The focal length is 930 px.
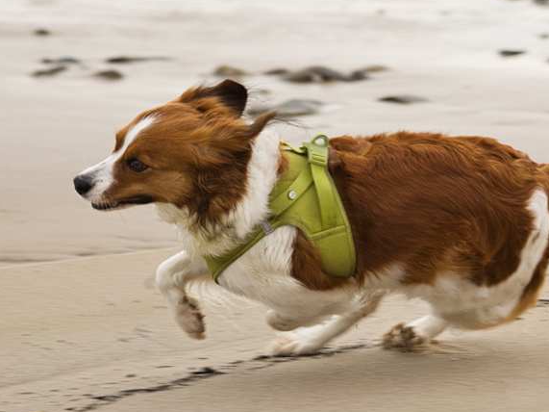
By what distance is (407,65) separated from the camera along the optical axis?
36.0ft

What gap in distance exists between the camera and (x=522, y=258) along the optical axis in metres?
3.58

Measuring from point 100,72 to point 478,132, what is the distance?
14.5 ft

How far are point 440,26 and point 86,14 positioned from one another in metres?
5.30

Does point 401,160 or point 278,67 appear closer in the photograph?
point 401,160

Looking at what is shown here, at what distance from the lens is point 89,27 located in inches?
518

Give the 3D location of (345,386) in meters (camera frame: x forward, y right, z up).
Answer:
(3.59, 0.27, -0.69)

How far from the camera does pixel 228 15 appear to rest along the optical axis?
46.9 feet

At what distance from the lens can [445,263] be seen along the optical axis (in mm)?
3500

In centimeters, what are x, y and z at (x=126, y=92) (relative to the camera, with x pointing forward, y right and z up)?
(939, -148, 113)

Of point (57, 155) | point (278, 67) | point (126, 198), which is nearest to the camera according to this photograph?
point (126, 198)

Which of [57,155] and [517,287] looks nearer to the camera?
[517,287]

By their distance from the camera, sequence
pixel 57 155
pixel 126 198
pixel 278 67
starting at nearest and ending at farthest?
pixel 126 198 → pixel 57 155 → pixel 278 67

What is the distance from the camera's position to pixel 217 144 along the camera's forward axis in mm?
3388

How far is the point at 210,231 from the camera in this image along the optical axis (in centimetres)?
345

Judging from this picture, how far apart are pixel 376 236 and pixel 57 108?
5789mm

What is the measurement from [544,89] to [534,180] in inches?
251

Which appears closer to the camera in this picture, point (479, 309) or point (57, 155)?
point (479, 309)

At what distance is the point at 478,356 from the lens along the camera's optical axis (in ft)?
12.6

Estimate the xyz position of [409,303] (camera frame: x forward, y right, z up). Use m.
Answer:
(4.54, 0.66, -0.48)

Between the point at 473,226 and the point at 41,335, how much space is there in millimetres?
1986

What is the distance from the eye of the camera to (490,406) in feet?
10.8

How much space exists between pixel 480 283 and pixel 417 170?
50cm
